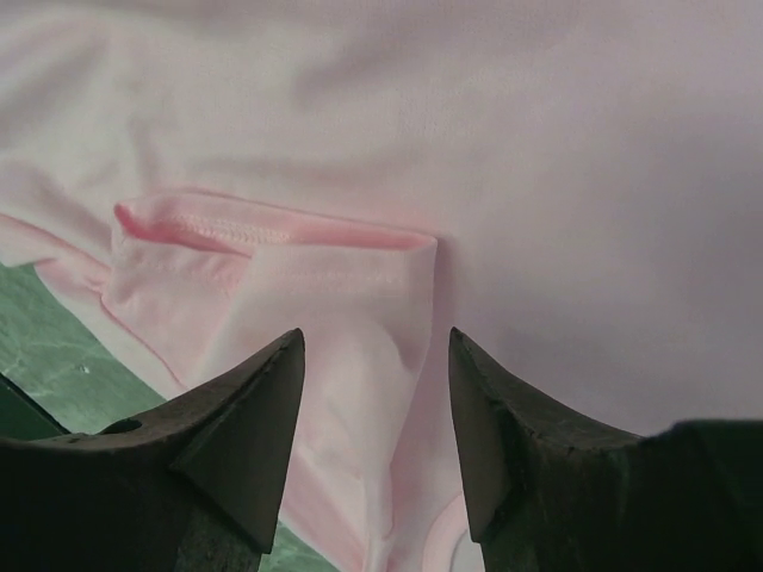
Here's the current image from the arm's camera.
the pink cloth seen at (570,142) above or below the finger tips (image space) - Above
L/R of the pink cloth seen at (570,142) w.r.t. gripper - Right
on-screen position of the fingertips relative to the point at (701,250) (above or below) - Below
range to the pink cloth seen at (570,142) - 5.5 inches
